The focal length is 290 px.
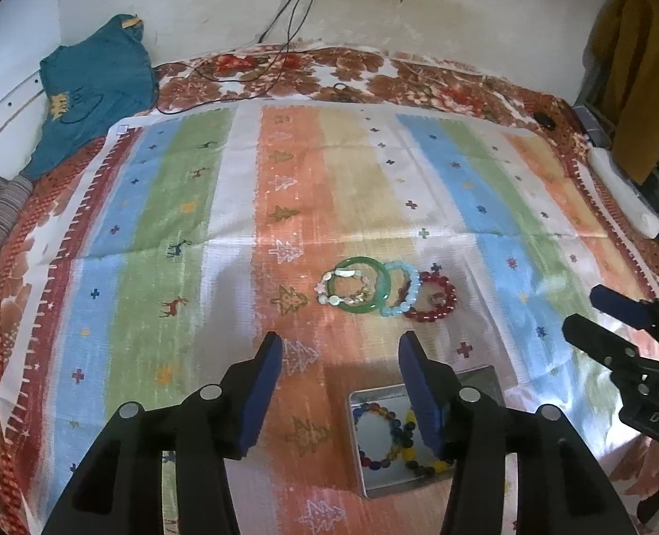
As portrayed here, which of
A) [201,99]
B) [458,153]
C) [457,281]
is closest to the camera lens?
[457,281]

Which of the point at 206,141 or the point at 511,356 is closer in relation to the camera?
the point at 511,356

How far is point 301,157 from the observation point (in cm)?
47.1

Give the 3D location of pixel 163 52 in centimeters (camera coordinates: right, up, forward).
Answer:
(-56.7, 72.0, 64.8)

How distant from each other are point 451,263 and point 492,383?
190 mm

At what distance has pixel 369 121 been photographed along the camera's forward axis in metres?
0.578

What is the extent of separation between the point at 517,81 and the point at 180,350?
1.343 meters

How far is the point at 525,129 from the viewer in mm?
700

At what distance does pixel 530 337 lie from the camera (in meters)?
0.313

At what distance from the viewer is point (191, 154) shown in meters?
0.459

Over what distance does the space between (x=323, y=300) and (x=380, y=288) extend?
7.2 cm

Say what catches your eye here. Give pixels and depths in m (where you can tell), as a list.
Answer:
- small metal tin (481, 377): 0.221 m
- pale shell bracelet (330, 288)
- dark red bead bracelet (434, 297)
- mustard garment (640, 53)
- teal garment (90, 86)
- green bangle (361, 285)

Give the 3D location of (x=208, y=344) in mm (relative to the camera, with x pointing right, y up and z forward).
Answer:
(-128, -80, 279)

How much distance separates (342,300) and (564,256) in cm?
43.7

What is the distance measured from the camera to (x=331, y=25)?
26.63 inches

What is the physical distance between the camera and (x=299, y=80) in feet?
2.177

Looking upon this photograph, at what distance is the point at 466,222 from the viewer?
1.374 feet

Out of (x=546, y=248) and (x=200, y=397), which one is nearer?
(x=200, y=397)
